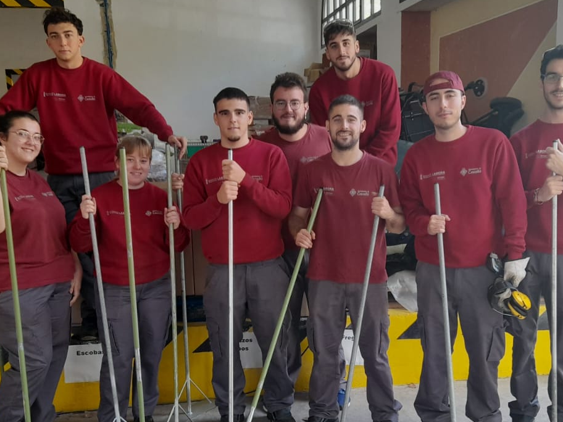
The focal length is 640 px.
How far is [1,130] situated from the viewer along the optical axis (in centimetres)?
270

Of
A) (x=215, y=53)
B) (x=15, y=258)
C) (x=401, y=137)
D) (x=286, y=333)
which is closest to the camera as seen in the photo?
(x=15, y=258)

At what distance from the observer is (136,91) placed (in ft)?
11.0

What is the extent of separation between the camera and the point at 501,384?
3.77 metres

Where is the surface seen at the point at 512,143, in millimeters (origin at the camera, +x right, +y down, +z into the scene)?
(1074, -309, 3034)

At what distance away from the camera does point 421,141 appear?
2.88 meters

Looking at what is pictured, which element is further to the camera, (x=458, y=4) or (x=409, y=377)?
(x=458, y=4)

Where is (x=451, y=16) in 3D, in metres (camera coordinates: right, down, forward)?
(1.68, -1.90, 6.59)

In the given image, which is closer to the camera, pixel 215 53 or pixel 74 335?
pixel 74 335

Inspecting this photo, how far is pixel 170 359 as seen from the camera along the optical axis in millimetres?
3565

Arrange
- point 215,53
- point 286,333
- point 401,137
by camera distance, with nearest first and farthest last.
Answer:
point 286,333, point 401,137, point 215,53

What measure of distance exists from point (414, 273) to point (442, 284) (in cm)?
167

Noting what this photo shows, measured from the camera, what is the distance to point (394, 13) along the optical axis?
7341 mm

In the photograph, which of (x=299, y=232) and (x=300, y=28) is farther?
(x=300, y=28)

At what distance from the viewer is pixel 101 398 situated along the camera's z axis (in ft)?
9.91

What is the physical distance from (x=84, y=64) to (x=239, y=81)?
695 cm

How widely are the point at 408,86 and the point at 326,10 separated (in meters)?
4.01

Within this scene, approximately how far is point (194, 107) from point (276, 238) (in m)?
7.21

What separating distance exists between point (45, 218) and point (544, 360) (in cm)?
294

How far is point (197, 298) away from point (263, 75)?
22.8ft

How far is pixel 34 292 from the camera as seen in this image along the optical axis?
2743mm

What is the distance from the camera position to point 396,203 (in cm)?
288

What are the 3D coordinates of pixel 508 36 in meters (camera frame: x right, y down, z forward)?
(1.84, -1.40, 5.37)
